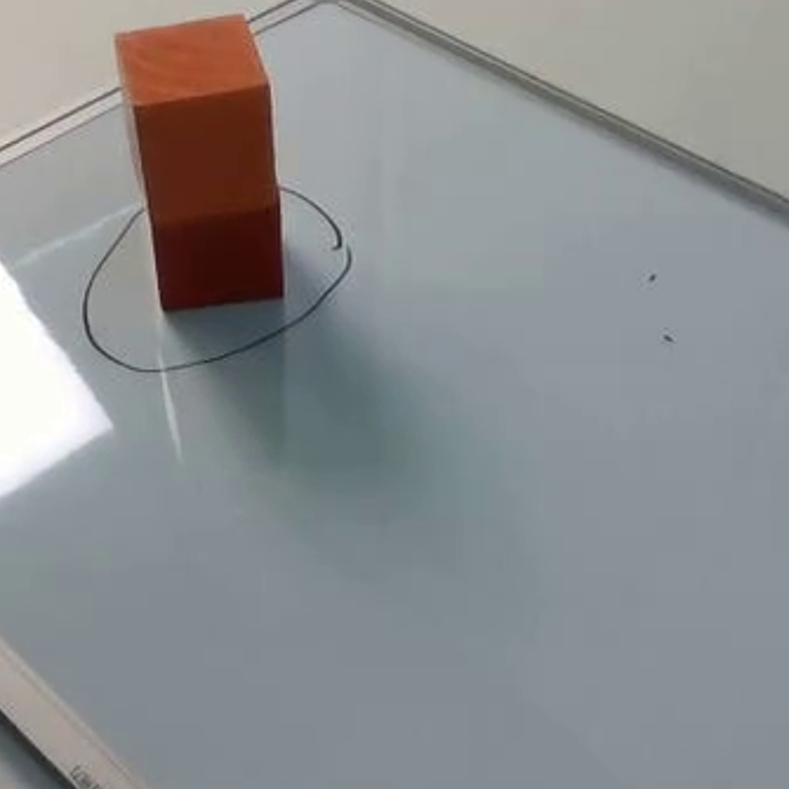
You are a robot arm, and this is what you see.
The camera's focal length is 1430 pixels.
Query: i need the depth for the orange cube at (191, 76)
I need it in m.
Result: 0.509
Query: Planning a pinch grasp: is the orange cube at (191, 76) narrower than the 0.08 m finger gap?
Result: yep
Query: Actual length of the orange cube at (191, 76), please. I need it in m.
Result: 0.106
